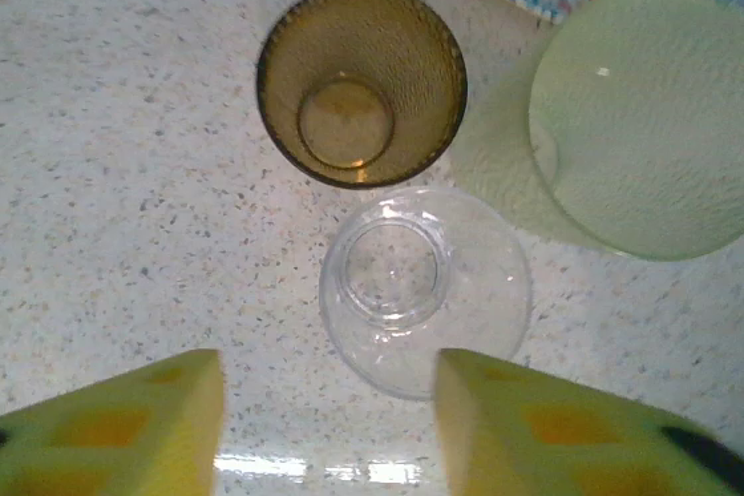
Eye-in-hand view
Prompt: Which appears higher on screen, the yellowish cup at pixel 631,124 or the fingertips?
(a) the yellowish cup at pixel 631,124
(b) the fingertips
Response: a

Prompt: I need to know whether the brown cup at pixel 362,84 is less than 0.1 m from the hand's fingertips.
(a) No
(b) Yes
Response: a

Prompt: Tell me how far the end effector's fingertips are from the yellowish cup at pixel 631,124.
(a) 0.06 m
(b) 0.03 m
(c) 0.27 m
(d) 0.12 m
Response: d

